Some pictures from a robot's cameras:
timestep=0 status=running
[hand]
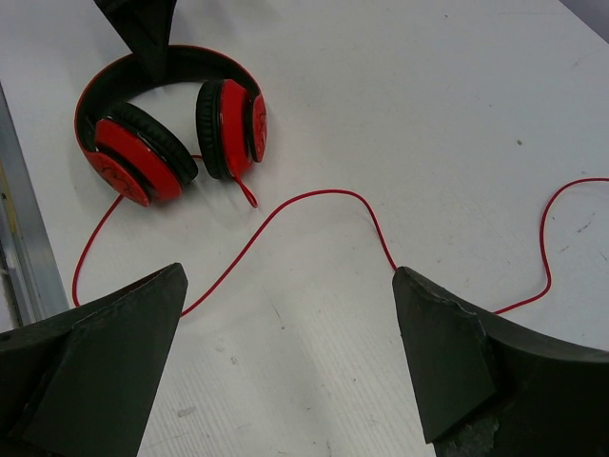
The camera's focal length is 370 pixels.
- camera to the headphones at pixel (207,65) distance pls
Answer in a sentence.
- Its depth is about 39.8 cm.
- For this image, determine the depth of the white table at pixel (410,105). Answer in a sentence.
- Its depth is about 42.1 cm.
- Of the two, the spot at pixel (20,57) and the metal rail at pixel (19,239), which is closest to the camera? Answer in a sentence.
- The metal rail at pixel (19,239) is nearer.
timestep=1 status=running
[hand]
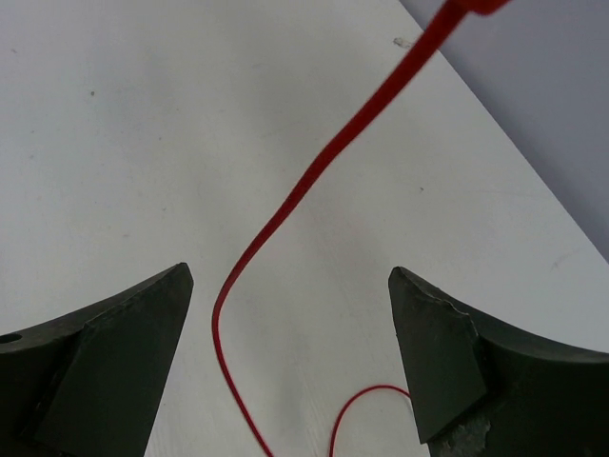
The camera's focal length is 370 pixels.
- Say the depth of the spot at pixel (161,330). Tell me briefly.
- Estimated at 11.9 cm.
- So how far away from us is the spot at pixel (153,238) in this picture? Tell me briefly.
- Somewhere near 36.9 cm.
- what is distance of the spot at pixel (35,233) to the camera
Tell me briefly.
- Close to 35.5 cm.
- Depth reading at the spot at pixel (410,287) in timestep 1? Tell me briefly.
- Maybe 12.4 cm.
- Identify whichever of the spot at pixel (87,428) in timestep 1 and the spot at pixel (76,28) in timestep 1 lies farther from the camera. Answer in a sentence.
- It would be the spot at pixel (76,28) in timestep 1.
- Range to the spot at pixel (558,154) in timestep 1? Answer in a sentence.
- I'd estimate 46.0 cm.
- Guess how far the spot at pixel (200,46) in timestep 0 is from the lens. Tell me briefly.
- Around 44.4 cm.
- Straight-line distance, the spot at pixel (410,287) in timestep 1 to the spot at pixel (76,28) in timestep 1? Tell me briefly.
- 57.3 cm
